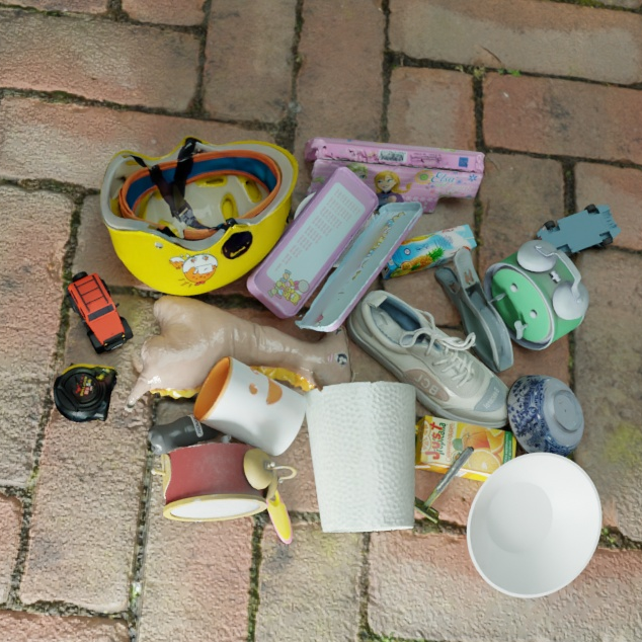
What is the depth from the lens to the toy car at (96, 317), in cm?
113.7
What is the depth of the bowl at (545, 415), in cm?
114.1
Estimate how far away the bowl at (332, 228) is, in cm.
120.7
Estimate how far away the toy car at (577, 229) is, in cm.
125.5
